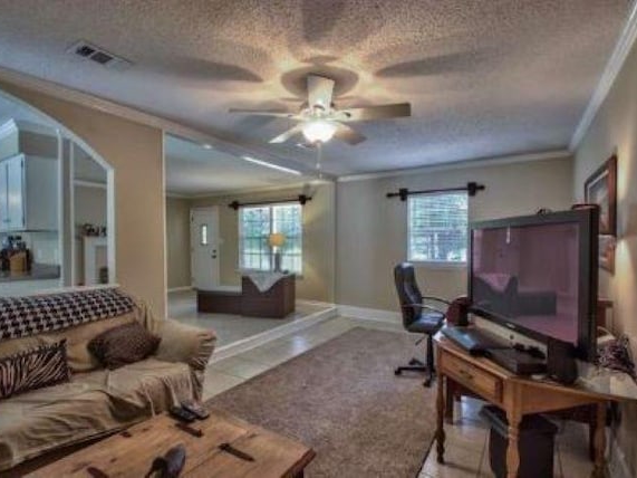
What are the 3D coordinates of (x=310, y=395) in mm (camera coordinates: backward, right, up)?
(-2958, -65, -1251)

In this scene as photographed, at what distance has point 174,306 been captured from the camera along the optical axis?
6.36m

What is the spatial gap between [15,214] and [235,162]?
2.49m

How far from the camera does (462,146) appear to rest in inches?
166

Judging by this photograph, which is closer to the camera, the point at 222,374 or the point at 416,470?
the point at 416,470

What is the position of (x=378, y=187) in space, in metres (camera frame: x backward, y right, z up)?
(-5.76, 0.92, 0.80)

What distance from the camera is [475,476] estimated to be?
203cm

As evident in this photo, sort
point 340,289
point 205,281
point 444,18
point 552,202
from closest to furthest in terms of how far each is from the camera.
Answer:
point 444,18 → point 552,202 → point 340,289 → point 205,281

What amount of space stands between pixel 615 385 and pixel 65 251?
3891 millimetres

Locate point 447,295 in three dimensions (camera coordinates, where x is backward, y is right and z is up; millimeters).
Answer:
(-5227, 1795, -785)

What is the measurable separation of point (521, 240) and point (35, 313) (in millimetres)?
2816

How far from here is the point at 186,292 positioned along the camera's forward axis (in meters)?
8.04

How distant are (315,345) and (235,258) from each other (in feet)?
12.3

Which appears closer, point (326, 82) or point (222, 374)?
point (326, 82)

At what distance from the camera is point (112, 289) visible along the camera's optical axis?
9.13 ft

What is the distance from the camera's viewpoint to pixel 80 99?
8.50ft

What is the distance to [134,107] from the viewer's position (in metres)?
2.87

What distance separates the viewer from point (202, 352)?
2.47 m

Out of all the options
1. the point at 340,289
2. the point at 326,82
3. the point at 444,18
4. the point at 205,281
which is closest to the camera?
the point at 444,18

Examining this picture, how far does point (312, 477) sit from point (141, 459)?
986 mm

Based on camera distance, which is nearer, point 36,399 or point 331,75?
point 36,399

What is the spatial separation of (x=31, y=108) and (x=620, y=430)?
400cm

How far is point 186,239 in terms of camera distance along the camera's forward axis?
27.4 feet
